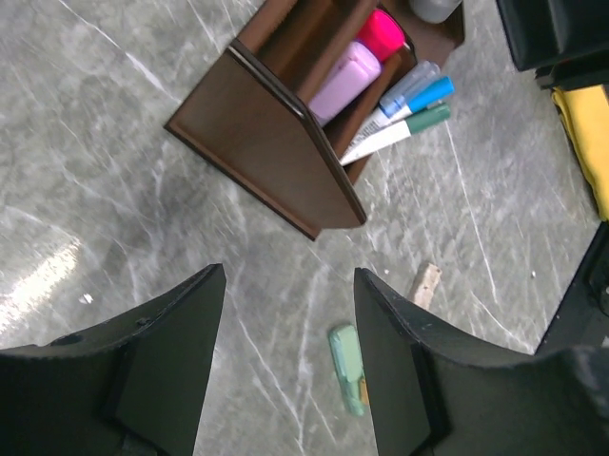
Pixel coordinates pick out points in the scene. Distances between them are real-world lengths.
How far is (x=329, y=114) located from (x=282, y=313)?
6.65 inches

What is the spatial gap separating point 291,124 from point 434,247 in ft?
0.891

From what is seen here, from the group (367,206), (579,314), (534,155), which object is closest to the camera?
(367,206)

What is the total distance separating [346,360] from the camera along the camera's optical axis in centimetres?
32.8

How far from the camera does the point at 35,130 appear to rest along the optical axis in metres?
0.237

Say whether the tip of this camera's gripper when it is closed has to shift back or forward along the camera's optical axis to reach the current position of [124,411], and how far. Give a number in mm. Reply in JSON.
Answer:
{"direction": "back", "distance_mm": 81}

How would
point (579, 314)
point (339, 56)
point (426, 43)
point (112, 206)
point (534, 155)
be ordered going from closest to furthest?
point (339, 56) < point (112, 206) < point (426, 43) < point (534, 155) < point (579, 314)

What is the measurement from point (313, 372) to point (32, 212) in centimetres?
24.6

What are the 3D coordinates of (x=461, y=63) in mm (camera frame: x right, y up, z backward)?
(181, 192, -424)

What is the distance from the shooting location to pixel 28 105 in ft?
0.771

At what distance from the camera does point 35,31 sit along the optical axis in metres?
0.238

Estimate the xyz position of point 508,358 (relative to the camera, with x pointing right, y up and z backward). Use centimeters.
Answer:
(3.6, -2.3, -6.5)

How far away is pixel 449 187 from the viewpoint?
410 mm

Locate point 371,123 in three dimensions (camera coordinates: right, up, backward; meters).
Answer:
(0.047, 0.073, -0.256)

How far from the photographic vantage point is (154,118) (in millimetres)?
270

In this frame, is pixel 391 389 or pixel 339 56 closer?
pixel 391 389

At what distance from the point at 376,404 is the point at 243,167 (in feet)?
0.640

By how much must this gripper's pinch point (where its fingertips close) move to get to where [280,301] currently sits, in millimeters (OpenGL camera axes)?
(-13, -42, -165)

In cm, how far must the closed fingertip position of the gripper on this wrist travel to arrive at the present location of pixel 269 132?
8.5

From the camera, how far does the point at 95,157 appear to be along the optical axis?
25.2cm

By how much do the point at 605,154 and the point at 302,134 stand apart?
0.532 m

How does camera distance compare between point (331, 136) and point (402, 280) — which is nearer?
point (331, 136)

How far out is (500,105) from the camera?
17.93 inches

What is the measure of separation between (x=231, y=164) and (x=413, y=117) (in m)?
0.134

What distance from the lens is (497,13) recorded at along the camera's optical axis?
17.97 inches

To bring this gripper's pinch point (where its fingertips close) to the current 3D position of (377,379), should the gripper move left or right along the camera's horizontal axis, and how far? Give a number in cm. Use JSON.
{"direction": "right", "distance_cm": 2.7}

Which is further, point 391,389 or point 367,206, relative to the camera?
point 367,206
